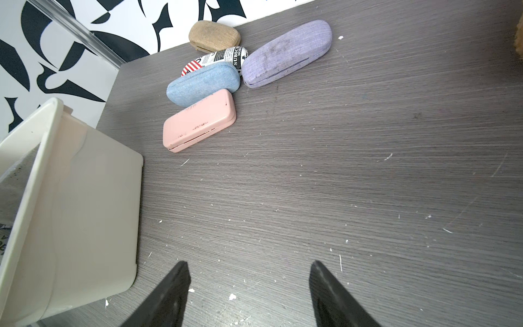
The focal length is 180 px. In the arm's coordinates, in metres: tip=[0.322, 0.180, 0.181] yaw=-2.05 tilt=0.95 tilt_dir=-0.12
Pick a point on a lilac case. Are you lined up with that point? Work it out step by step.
Lilac case: at (293, 50)
Going straight down, the gripper lands at: (310, 257)
Gap right in the picture ≈ 0.015 m, after correcting for the viewing angle (in raw pixels, the point is left of the landing spot)
Gap up in the picture ≈ 0.288 m
Picture right, in the arm's axes = (cos(yaw), sin(yaw)) = (cos(-2.05), sin(-2.05)) = (-0.461, -0.887)
Picture up, in the arm's axes = (-sin(yaw), cos(yaw)) = (0.887, -0.461)
Move = gap right × picture right + gap up × picture up = 0.015 × (-0.461, -0.887) + 0.288 × (0.887, -0.461) = (0.249, -0.146) m
Target = tip + move = (0.322, 0.180) + (0.249, -0.146) = (0.571, 0.034) m
Distance to move = √(0.249² + (-0.146)²) = 0.289 m
Lined up (within 0.02 m)? 0.289 ≥ 0.02, so no
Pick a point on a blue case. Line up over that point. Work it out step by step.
Blue case: at (191, 87)
Going straight down, the gripper lands at: (310, 257)
Gap right in the picture ≈ -0.183 m
Gap up in the picture ≈ 0.280 m
Picture right, in the arm's axes = (cos(yaw), sin(yaw)) = (cos(-2.05), sin(-2.05)) = (-0.461, -0.887)
Picture up, in the arm's axes = (-sin(yaw), cos(yaw)) = (0.887, -0.461)
Move = gap right × picture right + gap up × picture up = -0.183 × (-0.461, -0.887) + 0.280 × (0.887, -0.461) = (0.333, 0.033) m
Target = tip + move = (0.322, 0.180) + (0.333, 0.033) = (0.655, 0.213) m
Distance to move = √(0.333² + 0.033²) = 0.335 m
Lined up already (within 0.02 m)? 0.335 ≥ 0.02, so no
